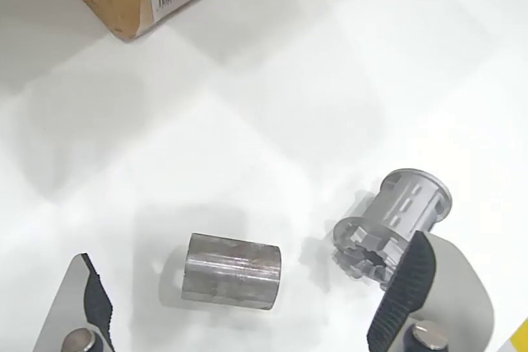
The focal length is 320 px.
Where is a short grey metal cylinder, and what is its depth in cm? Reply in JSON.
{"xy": [222, 271], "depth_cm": 16.6}
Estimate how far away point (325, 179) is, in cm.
22.3
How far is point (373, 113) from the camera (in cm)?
23.8
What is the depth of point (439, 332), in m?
0.07
